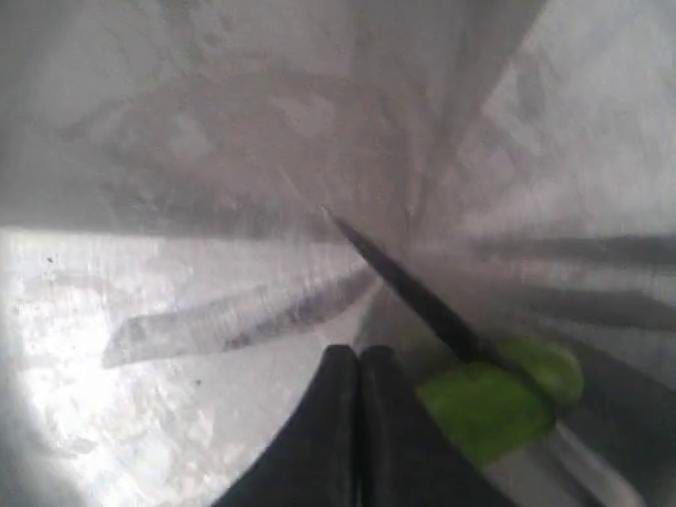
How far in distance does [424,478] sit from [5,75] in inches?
5.35

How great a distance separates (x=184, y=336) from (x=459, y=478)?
0.100 m

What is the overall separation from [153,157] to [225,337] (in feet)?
0.161

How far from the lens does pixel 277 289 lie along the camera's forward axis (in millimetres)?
163

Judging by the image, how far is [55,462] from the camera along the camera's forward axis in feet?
0.515

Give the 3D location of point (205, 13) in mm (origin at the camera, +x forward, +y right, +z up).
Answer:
(159, -34, 61)

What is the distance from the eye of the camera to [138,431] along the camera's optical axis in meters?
0.160

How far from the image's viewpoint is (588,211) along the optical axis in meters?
0.176

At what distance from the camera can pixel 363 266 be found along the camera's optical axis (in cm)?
16.7

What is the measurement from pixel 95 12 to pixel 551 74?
12.1 centimetres

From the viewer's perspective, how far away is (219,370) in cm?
16.2

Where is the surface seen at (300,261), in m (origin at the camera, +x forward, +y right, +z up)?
(0.164, -0.010, -0.002)

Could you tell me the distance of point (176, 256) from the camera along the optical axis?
0.160 metres

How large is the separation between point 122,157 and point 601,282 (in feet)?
0.436

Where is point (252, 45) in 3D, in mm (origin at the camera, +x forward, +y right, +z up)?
(162, -22, 54)

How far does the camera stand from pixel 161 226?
0.524 feet

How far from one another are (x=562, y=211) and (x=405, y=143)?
4.8cm

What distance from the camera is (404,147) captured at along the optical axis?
0.168 metres
